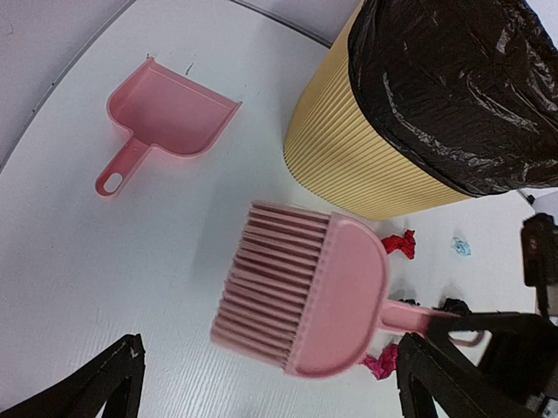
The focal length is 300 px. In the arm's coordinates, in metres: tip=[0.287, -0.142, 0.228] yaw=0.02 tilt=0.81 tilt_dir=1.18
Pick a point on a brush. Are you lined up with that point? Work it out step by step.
Brush: at (304, 300)
Spot straight below the gripper: (188, 309)
Offset right in the picture ≈ 0.058 m
Offset up in the picture ≈ 0.016 m
Picture right, in the arm's axes = (cos(yaw), sin(yaw)) = (cos(0.02), sin(0.02)) = (1.000, 0.020)
Picture up, in the arm's axes = (-sin(yaw), cos(yaw)) = (-0.020, 1.000)
Move = offset right × picture right + offset up × picture up = 0.058 × (1.000, 0.020) + 0.016 × (-0.020, 1.000) = (0.058, 0.017) m
Goal = tip + move = (0.287, -0.142) + (0.058, 0.017) = (0.345, -0.125) m
Length of the move = √(0.058² + 0.017²) = 0.060 m
Lined up (within 0.02 m)? 0.060 ≥ 0.02, so no
